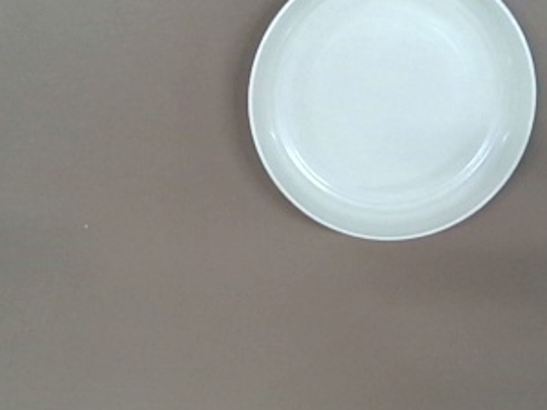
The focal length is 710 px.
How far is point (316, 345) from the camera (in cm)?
55.9
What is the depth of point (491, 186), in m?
0.505
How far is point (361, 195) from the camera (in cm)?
52.0
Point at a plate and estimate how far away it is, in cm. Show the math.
Position in the image: (391, 90)
Edges: (248, 97), (535, 97)
Span in pixels = 535 - 248 = 287 px
True span ≈ 19.7 cm
Distance from the camera = focal length × true span / span in pixels = 710 × 19.7 / 287 = 48.7 cm
